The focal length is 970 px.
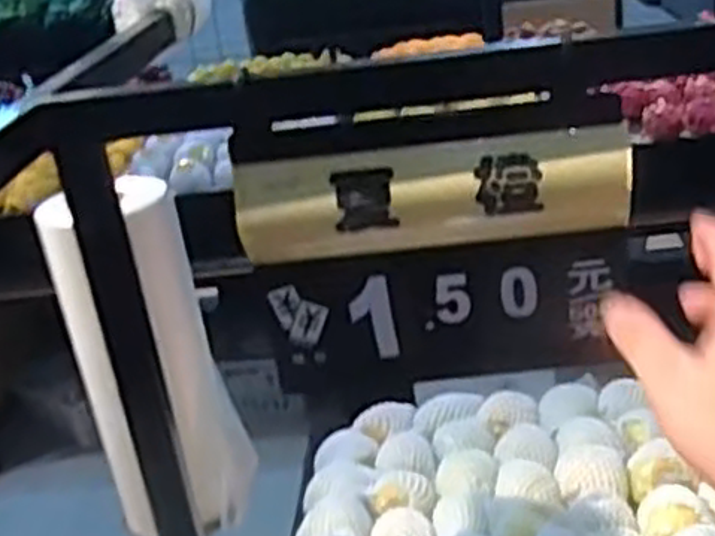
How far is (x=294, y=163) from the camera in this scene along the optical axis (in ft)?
1.76

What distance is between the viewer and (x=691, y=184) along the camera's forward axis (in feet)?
8.28

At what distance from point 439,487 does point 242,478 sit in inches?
14.43

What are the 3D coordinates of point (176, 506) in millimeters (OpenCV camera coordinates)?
(-114, 152, 631)

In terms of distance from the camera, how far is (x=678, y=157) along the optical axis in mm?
2481

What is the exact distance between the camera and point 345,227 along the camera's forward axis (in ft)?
1.76

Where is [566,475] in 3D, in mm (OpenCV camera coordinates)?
(257, 255, 1180)

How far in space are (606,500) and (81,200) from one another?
76.5cm

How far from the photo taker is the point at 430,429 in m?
1.31

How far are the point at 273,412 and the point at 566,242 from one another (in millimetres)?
2414

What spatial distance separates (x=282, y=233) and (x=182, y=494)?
19.9cm

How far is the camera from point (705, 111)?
96.14 inches

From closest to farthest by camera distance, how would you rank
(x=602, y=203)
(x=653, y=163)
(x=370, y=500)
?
(x=602, y=203)
(x=370, y=500)
(x=653, y=163)

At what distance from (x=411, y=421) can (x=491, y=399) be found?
120 mm

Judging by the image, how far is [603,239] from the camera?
542 millimetres

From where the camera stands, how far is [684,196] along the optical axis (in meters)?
2.55

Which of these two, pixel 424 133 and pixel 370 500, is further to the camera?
pixel 370 500

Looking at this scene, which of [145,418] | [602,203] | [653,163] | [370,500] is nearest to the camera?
[602,203]

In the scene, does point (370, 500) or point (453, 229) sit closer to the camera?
point (453, 229)

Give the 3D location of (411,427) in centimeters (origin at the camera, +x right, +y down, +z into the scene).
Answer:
(7.4, 21.7, 132.2)

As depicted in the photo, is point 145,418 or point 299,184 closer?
point 299,184

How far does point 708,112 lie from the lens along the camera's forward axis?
7.999 ft

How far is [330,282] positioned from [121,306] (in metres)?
0.12
